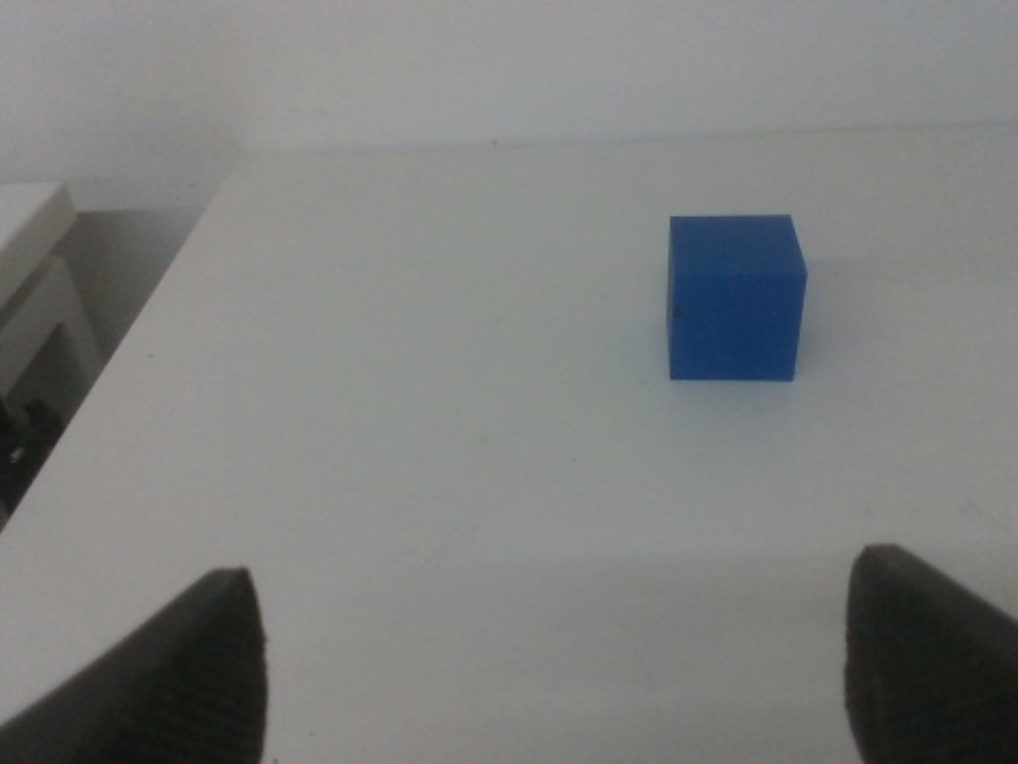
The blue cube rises 5.1 cm from the table.
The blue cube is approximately 4.8 cm in width.
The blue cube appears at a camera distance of 35.2 cm.
